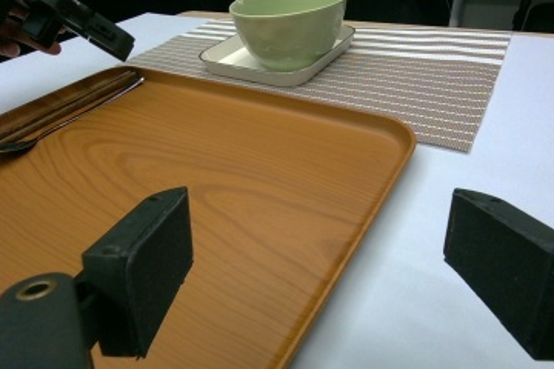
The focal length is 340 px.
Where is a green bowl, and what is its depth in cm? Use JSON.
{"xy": [288, 28], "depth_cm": 30.9}
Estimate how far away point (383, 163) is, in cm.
22.9
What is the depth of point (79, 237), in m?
0.205
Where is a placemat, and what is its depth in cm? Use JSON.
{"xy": [414, 73], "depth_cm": 33.1}
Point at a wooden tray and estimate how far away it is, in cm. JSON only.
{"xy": [288, 165], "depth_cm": 23.8}
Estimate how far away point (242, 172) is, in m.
0.236
